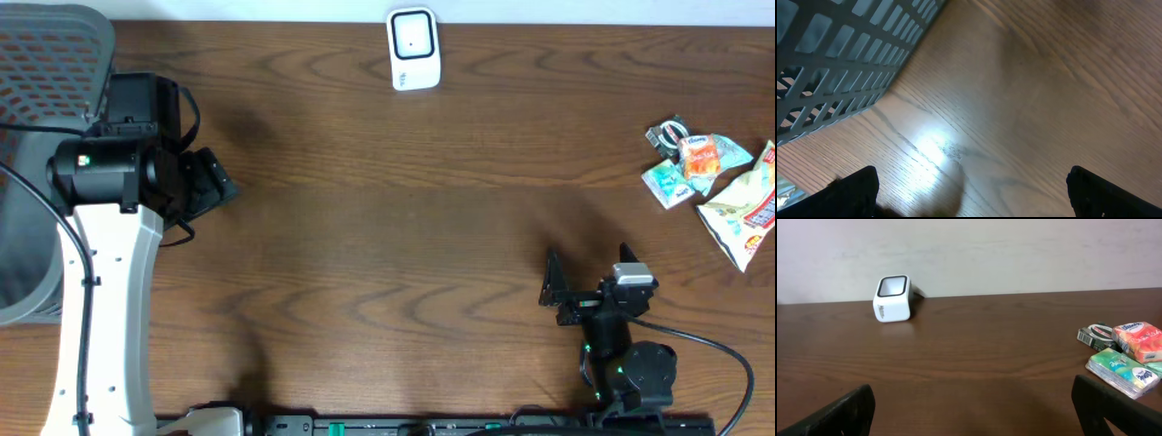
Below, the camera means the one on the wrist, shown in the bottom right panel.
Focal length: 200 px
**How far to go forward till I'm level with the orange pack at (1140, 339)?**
About 0.194 m.

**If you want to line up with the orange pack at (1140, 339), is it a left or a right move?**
The orange pack at (1140, 339)? right.

